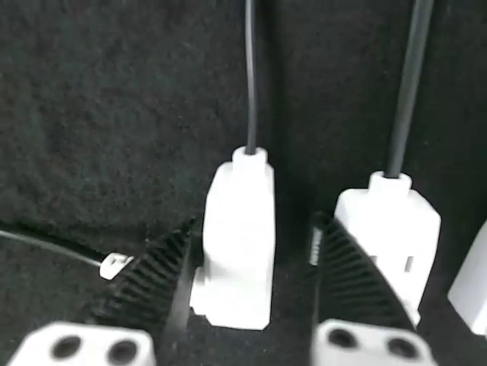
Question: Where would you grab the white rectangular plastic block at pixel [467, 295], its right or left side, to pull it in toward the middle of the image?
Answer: left

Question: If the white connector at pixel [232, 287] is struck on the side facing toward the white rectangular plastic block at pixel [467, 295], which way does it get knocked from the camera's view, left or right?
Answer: left

